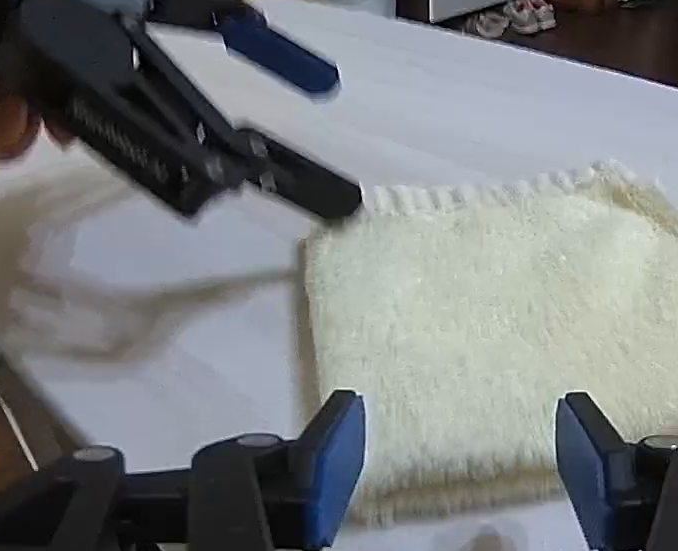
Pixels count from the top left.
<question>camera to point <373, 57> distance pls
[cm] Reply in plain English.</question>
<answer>Roughly 49.2 cm from the viewpoint.</answer>
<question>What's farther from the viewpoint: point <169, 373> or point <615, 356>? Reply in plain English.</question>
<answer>My answer is point <169, 373>.</answer>
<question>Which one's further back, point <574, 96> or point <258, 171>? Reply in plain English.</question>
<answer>Probably point <574, 96>.</answer>
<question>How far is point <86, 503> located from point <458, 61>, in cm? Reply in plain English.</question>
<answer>Around 44.0 cm, point to point.</answer>
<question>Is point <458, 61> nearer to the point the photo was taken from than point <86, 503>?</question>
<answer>No.</answer>
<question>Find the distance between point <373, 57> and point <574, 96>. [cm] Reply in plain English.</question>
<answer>My estimate is 14.6 cm.</answer>
